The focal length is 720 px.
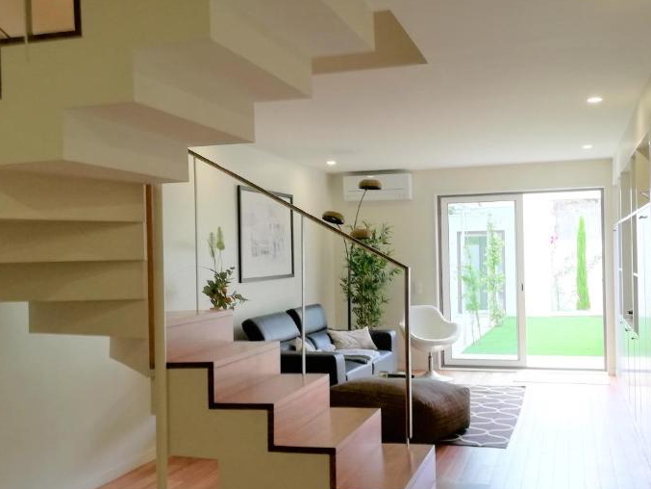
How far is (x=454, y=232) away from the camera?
29.8 feet

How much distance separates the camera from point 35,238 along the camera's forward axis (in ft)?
10.2

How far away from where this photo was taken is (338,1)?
2.71 m

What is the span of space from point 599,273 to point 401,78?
17.0 ft

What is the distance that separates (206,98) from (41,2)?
1784 mm

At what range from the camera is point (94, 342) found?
459 centimetres

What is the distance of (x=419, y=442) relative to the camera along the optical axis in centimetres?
530

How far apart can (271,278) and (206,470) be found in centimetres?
263

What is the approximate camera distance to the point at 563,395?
715 cm

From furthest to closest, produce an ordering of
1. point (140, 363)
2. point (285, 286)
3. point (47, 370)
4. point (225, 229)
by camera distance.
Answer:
point (285, 286), point (225, 229), point (47, 370), point (140, 363)

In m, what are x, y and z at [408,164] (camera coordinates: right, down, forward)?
(0.98, -0.95, 8.53)

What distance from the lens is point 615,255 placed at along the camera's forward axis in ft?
25.1

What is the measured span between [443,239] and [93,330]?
625 centimetres

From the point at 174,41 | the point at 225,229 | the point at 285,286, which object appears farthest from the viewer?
the point at 285,286

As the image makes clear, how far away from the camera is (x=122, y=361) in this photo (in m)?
3.54

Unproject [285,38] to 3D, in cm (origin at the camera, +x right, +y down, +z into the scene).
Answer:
(-16, -79, 279)

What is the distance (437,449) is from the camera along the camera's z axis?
534 centimetres

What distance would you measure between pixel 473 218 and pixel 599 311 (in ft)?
6.21

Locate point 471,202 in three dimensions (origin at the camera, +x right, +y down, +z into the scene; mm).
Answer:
(1837, -523, 9014)

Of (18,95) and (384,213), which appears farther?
(384,213)

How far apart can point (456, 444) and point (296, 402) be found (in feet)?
7.96

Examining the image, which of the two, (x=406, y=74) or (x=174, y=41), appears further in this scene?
(x=406, y=74)
